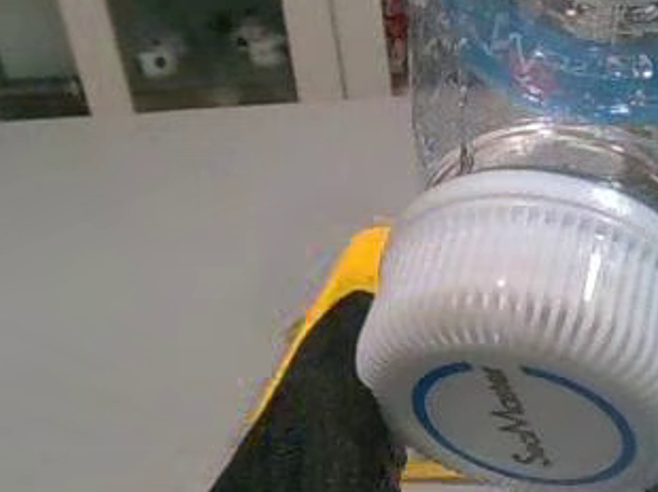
How far back from the lens is the spot at pixel column 221, row 321? Round it. Reply in plain English.
Answer: Roughly 15 inches.
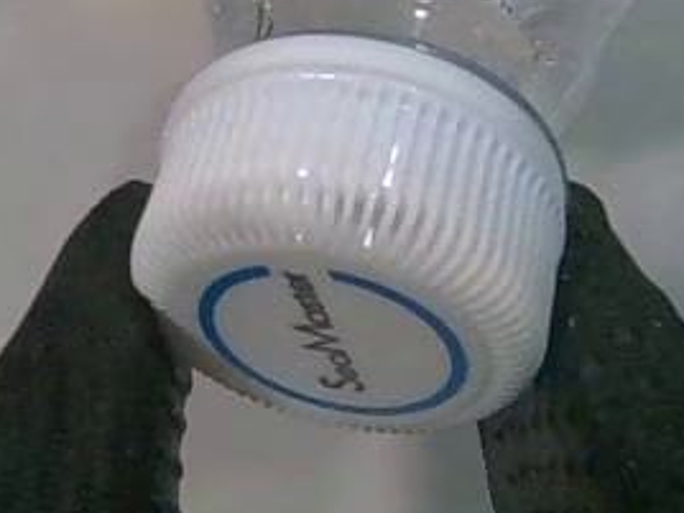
How far back from the lens is the spot at pixel column 455, row 88? Round it. Reply in plain English.
Answer: Roughly 3 inches.
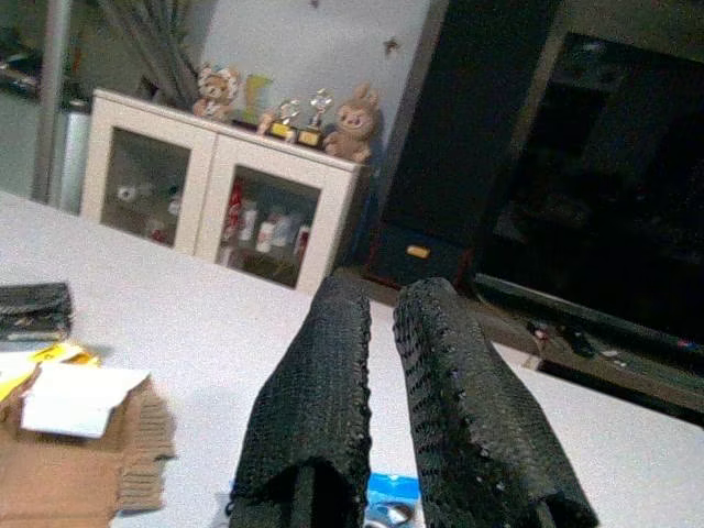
How far back from the lens is the spot at pixel column 172, row 119? Round it. Reply in plain English.
Answer: Roughly 42 inches.
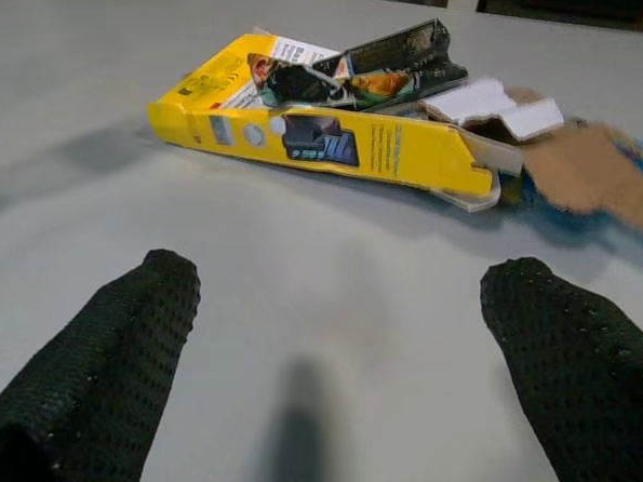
How far back from the lens is the spot at pixel column 406, row 310? Round it. Reply in plain English.
Answer: Roughly 7 inches.
